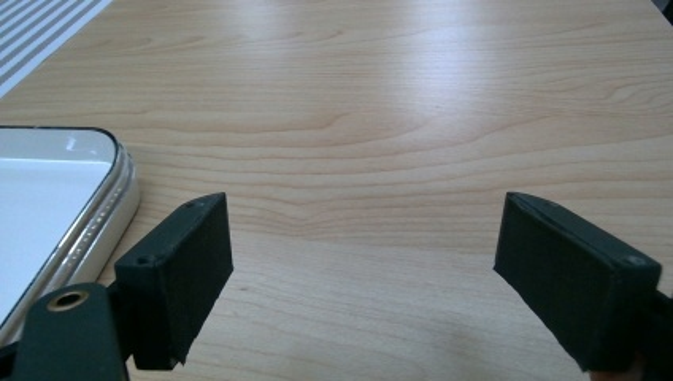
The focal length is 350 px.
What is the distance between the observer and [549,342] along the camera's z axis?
0.118 m

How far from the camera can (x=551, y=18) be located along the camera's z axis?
23.9 centimetres

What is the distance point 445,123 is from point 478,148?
0.96 inches

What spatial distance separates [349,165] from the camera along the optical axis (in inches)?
7.05

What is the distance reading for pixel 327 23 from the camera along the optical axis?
0.274 m

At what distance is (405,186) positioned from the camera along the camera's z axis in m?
0.166

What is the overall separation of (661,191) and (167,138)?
253mm

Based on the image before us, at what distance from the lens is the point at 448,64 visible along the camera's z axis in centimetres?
22.2

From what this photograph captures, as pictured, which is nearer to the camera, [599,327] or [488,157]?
[599,327]

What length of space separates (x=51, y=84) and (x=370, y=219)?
11.02 inches

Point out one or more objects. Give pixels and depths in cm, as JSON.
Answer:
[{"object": "tray", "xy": [48, 207], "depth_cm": 18.0}]

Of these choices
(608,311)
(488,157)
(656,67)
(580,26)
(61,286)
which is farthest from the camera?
(580,26)

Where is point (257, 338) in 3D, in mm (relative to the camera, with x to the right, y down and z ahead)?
(-30, 57, 131)

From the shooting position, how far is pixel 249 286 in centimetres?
14.5

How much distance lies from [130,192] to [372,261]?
0.119 m

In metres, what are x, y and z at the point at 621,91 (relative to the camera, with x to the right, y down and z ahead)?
(0.156, -0.054, 0.188)

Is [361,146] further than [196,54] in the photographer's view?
No

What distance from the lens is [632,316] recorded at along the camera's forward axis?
0.204 feet
